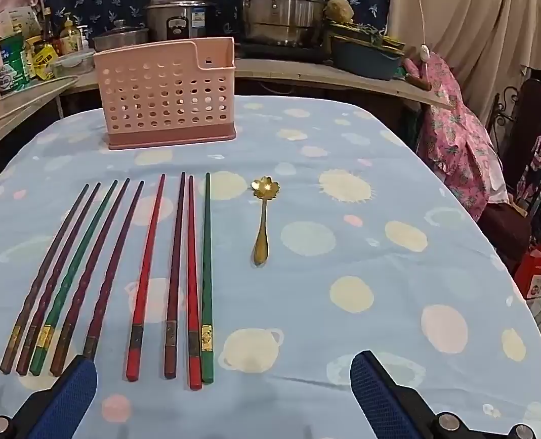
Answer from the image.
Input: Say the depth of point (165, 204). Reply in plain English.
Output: In camera coordinates, point (165, 204) has a depth of 30.4 cm.
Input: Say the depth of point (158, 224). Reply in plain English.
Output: In camera coordinates, point (158, 224) has a depth of 28.0 cm.
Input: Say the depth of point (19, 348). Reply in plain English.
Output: In camera coordinates, point (19, 348) has a depth of 16.1 cm.
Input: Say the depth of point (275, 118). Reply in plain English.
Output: In camera coordinates, point (275, 118) has a depth of 52.0 cm.
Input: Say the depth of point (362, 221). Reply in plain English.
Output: In camera coordinates, point (362, 221) has a depth of 30.9 cm.
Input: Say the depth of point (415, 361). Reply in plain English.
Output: In camera coordinates, point (415, 361) has a depth of 18.9 cm.
